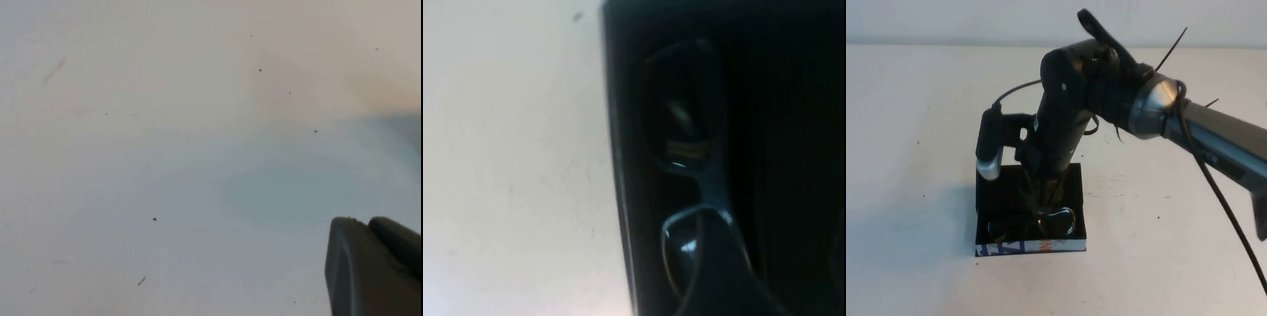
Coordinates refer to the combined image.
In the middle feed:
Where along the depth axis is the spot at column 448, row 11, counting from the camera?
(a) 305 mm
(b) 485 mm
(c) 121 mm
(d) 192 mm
d
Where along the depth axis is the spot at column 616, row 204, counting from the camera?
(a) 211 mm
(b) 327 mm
a
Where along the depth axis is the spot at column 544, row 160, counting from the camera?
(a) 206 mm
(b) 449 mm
a
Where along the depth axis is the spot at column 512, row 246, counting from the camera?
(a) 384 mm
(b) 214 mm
b
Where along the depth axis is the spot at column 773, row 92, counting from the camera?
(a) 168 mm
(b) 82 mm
a
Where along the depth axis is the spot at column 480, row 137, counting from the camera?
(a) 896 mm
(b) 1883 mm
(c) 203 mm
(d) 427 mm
c
